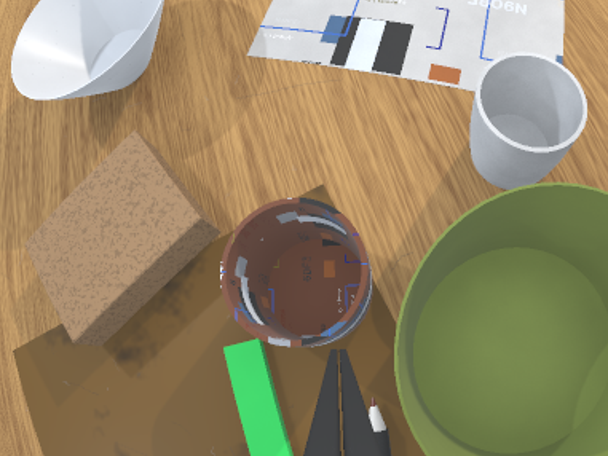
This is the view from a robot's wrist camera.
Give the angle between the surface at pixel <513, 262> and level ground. Around 0 deg.
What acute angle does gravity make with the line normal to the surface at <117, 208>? Around 0 deg.
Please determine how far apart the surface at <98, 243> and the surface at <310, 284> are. Around 5.0 inches.
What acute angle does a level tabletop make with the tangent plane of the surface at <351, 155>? Around 0 deg.
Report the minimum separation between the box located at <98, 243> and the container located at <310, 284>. Around 1.4 inches.
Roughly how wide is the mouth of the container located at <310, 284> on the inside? Around 2.3 inches.
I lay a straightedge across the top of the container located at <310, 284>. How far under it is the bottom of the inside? Around 2.2 inches.
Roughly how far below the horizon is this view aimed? Around 70 deg.
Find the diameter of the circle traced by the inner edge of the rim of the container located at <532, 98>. Around 2.0 inches.
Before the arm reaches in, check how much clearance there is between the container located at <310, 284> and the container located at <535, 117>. Around 3.0 inches.
